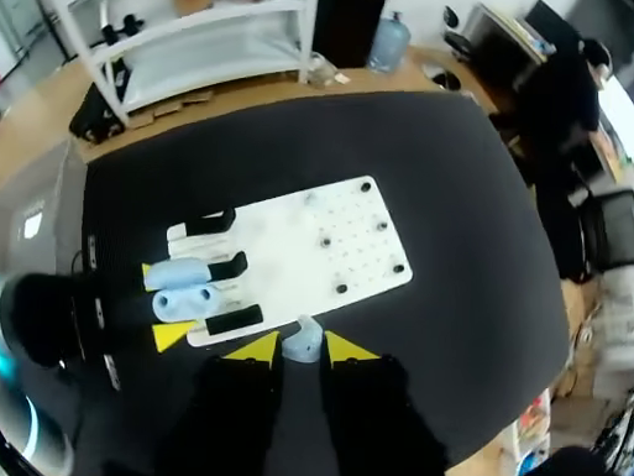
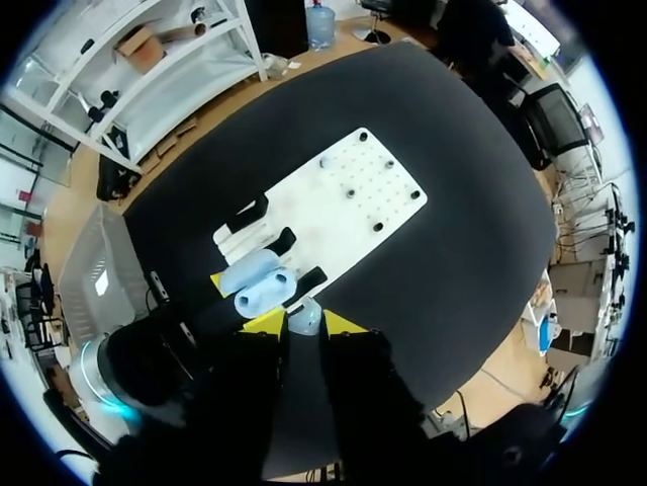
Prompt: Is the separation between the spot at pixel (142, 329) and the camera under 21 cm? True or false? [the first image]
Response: False

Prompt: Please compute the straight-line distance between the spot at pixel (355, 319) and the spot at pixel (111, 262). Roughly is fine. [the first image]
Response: 35 cm

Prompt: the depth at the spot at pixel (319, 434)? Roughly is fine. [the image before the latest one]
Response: 26 cm

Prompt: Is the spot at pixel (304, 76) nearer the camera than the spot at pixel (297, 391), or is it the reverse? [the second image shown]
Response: The spot at pixel (297, 391)

